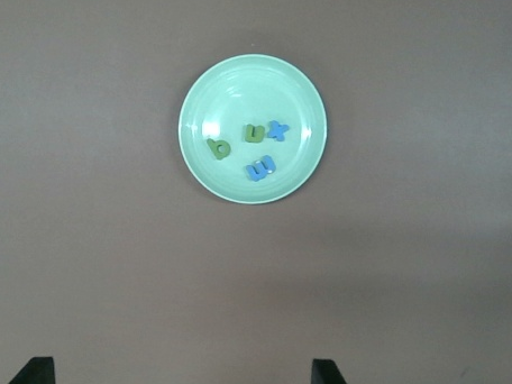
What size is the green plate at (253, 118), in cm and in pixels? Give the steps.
Physical size ≈ 19.9 cm
Edge pixels: (252, 55), (252, 203)
Size in pixels = 203 − 55 = 148 px
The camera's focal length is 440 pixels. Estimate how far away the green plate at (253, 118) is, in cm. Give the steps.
Depth = focal length × physical size / size in pixels = 440 × 19.9 / 148 = 59.2 cm
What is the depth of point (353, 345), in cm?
64.5
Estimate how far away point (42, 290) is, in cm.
65.3
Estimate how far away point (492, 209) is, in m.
0.614
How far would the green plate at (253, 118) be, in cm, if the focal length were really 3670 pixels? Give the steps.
Depth = focal length × physical size / size in pixels = 3670 × 19.9 / 148 = 493.5 cm
